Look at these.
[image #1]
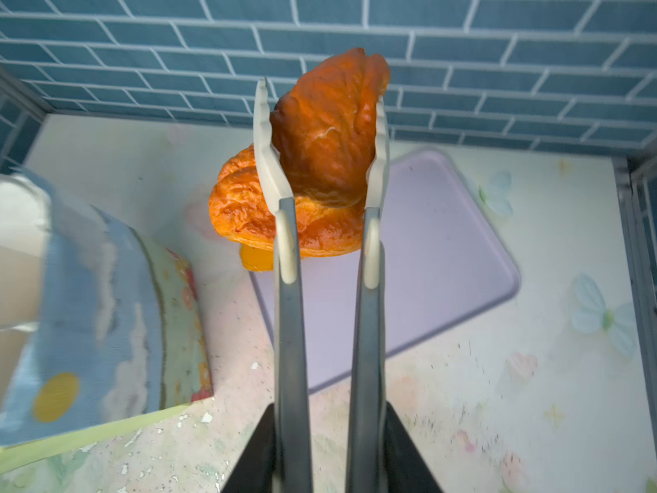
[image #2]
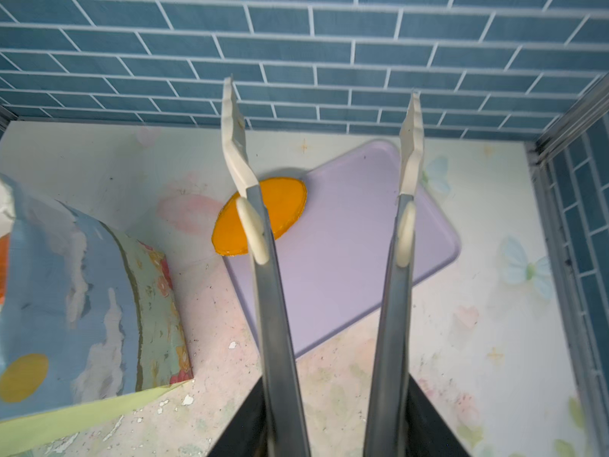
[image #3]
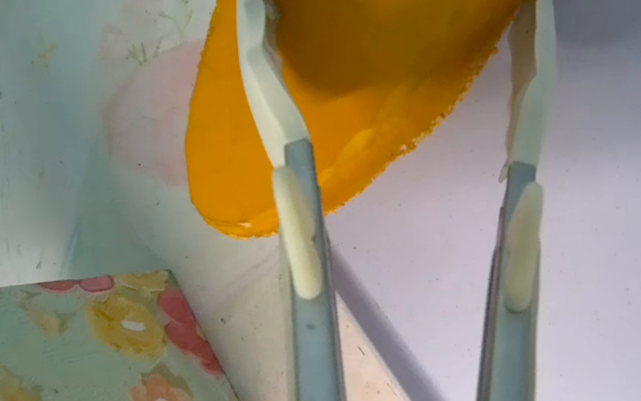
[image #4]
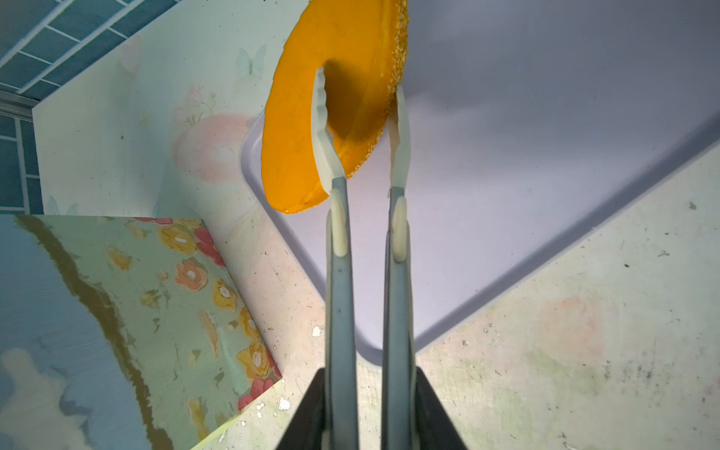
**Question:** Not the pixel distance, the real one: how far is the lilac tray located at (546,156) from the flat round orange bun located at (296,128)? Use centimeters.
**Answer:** 17.9 cm

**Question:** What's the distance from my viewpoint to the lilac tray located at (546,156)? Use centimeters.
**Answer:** 18.8 cm

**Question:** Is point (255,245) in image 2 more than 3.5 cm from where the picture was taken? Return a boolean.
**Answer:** true

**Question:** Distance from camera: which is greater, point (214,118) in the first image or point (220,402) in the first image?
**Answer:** point (214,118) in the first image

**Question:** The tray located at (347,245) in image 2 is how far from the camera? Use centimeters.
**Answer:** 46.0 cm

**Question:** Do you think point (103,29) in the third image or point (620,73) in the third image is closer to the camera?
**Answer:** point (620,73) in the third image

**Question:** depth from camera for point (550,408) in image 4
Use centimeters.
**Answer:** 19.6 cm

